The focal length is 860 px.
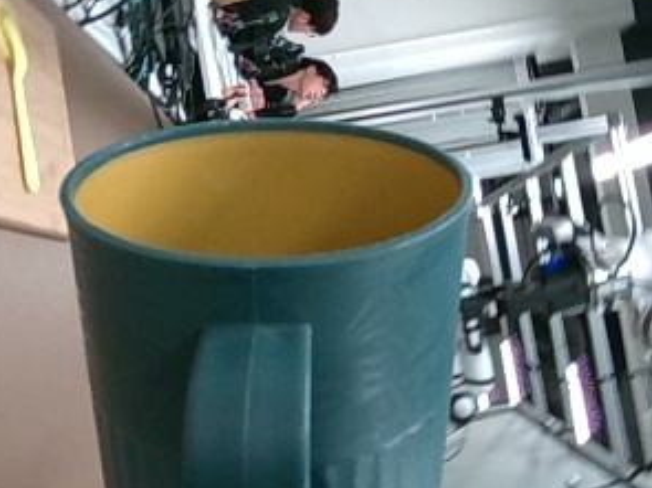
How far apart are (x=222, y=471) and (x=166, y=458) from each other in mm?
35

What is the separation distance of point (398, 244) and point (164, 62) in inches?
60.59

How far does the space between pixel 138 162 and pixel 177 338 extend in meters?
0.053

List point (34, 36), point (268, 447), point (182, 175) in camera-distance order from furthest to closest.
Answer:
point (34, 36), point (182, 175), point (268, 447)

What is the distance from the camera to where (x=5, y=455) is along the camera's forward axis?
2.165 feet

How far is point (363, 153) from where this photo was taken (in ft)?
0.637

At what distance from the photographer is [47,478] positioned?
735mm

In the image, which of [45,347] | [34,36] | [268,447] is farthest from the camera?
[34,36]

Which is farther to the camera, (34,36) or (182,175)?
(34,36)

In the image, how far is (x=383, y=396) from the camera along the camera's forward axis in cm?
14.9

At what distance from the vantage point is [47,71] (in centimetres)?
86.7

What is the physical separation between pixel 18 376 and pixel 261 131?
58.5cm

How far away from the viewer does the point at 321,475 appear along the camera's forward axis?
15.2cm

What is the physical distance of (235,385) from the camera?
0.420ft

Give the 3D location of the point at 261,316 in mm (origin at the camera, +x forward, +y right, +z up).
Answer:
(137, -10, -12)

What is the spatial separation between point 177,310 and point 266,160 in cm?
6.6

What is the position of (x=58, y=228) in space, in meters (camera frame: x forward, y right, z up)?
(0.827, -0.260, 0.015)

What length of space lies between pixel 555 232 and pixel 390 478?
102.0 centimetres

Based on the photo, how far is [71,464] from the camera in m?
0.803

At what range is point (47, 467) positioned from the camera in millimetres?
739

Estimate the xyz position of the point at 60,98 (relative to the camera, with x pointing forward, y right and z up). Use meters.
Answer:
(0.906, -0.284, 0.156)

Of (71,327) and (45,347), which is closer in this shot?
(45,347)

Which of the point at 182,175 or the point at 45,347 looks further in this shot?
the point at 45,347
